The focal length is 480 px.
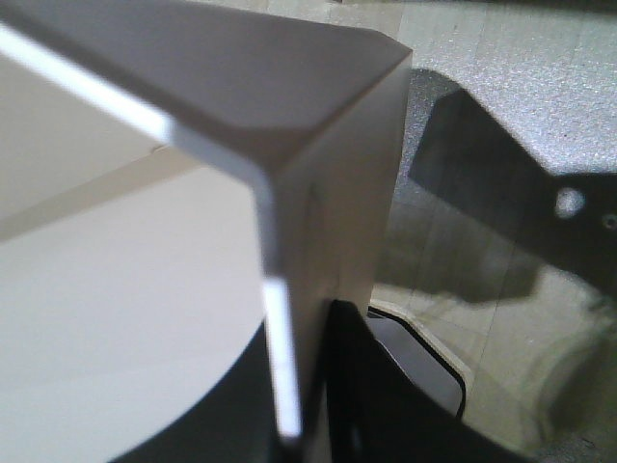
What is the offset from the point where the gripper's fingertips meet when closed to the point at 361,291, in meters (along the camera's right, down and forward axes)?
(0.025, 0.006, 0.108)

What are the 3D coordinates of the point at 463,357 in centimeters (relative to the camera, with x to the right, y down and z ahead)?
(26.5, 24.3, 82.5)

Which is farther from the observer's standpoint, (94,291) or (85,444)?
(94,291)

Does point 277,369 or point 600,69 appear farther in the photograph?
point 600,69

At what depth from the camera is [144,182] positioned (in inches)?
16.13

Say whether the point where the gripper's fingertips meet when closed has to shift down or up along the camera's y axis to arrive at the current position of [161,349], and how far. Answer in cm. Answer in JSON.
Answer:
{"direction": "down", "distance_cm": 4.5}

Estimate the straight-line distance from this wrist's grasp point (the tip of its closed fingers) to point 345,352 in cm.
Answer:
3.1

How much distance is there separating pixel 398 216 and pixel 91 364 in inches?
24.34

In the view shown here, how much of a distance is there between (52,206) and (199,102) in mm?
333

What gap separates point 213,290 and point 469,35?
0.570 meters

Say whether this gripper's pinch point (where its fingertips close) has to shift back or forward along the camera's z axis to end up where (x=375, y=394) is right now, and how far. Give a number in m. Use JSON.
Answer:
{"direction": "back", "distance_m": 0.043}

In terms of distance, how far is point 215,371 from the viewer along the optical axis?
0.257m

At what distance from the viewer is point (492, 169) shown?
72.1cm

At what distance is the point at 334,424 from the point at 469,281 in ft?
2.553

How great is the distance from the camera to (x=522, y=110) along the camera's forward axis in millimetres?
666

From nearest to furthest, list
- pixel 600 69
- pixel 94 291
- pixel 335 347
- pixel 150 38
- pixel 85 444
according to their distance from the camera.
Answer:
1. pixel 335 347
2. pixel 150 38
3. pixel 85 444
4. pixel 94 291
5. pixel 600 69

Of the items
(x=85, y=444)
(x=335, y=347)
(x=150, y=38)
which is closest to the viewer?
(x=335, y=347)

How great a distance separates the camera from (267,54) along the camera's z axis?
0.148 m

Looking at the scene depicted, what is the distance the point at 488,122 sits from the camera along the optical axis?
70.9 cm

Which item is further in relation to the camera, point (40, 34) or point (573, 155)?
point (573, 155)

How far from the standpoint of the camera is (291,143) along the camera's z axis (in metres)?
0.089

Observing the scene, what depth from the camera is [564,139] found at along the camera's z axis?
2.138ft

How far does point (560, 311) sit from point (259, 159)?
2.520ft

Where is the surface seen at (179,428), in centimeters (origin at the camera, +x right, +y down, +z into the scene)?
(-1.8, 3.0, 6.7)

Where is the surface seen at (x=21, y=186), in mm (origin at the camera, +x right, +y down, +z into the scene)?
(-205, -21, 347)

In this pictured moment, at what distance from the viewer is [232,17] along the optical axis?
0.591 feet

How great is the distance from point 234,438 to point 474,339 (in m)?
0.829
